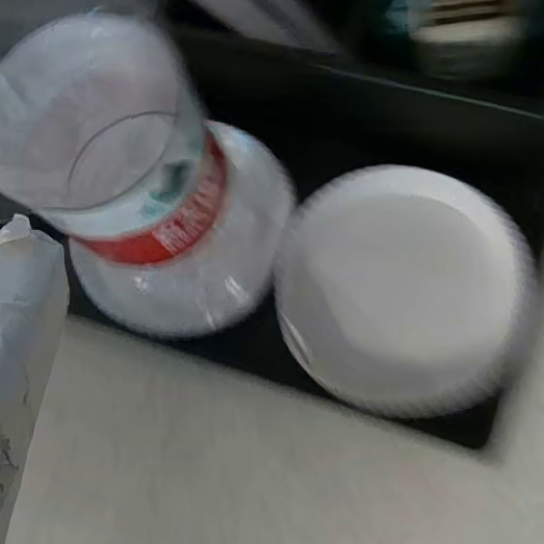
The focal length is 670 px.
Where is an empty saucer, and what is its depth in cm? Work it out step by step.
Position in the image: (404, 284)
Edges: (366, 410), (444, 175)
Size in pixels = sqrt((444 - 366)^2 + (410 - 175)^2) = 248 px
Real size: about 9.3 cm
Distance from the camera = focal length * real size / size in pixels = 670 * 9.3 / 248 = 25.1 cm
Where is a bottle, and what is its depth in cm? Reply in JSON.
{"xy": [98, 133], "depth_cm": 16.7}
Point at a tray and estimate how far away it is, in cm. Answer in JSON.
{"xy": [256, 358], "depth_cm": 26.2}
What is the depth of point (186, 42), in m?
0.26
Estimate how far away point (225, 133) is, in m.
0.27
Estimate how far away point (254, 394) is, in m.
0.26
